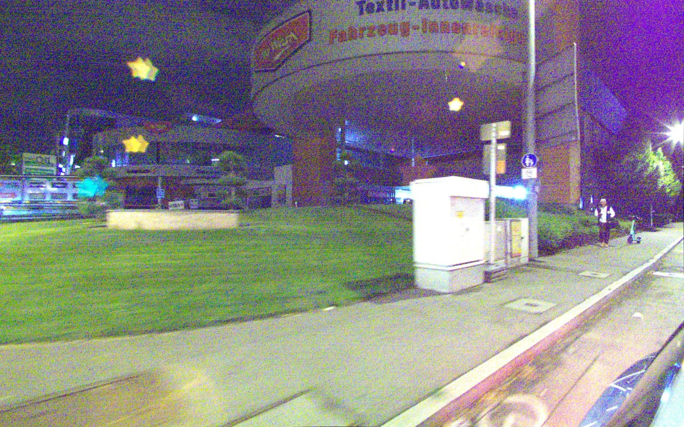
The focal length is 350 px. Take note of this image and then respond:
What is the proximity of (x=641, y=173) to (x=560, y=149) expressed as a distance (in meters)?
10.2

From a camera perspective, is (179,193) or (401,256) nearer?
(401,256)

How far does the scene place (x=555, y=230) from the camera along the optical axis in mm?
11130

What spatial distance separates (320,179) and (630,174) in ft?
106

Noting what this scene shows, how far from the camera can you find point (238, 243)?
23.0ft

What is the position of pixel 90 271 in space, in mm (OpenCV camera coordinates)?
(-3618, 875, 5185)

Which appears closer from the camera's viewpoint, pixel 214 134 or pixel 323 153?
pixel 323 153

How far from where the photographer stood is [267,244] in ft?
23.8

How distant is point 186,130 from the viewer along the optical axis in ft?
163

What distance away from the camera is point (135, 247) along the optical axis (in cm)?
616

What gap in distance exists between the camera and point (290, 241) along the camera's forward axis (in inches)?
309

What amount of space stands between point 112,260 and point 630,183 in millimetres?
38122

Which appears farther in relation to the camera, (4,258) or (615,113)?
(615,113)

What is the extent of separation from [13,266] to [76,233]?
5.54 ft

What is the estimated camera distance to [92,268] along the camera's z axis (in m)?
5.28

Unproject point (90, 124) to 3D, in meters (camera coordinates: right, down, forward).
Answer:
(-38.38, -12.75, 55.02)

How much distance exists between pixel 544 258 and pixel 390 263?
525 cm

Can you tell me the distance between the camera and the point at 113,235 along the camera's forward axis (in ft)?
22.3

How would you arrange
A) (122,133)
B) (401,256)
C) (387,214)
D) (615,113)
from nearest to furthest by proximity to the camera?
(401,256) → (387,214) → (615,113) → (122,133)

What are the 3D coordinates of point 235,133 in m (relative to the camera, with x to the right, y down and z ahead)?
(-14.89, -10.64, 51.75)

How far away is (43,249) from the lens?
604cm

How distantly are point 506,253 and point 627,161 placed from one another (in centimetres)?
3143

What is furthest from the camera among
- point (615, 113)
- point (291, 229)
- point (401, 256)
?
point (615, 113)
